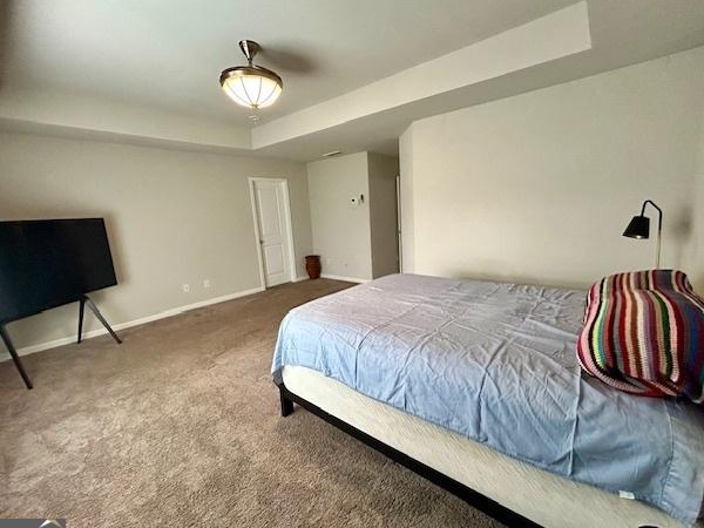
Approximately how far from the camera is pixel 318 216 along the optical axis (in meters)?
5.93

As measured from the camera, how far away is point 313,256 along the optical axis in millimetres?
5941

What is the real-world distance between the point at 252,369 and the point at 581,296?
8.85 ft

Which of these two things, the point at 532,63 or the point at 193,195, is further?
the point at 193,195

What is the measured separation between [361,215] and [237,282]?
2.45m

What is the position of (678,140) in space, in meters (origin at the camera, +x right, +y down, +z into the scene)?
(2.40, -0.91, 2.09)

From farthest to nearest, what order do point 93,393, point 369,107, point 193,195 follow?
point 193,195 > point 369,107 > point 93,393

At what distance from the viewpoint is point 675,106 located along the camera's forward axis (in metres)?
2.07

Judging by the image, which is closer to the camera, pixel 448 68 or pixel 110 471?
pixel 110 471

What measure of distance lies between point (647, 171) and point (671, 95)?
53 cm

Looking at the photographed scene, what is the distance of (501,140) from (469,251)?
117 cm

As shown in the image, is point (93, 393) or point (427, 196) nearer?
point (93, 393)

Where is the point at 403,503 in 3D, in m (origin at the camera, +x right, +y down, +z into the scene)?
(0.25, 1.16, 1.39)

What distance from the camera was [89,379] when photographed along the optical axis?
2.67 metres

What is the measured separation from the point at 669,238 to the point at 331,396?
111 inches

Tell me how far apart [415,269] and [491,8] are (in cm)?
257

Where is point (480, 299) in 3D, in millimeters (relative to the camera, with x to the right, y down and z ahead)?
(925, 256, 2069)

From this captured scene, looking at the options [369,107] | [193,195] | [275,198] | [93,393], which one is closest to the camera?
[93,393]

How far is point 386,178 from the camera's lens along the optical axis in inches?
212

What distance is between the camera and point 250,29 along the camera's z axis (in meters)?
2.04

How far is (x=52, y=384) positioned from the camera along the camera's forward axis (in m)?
2.62

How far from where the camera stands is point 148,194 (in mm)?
3974

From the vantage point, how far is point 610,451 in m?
0.90
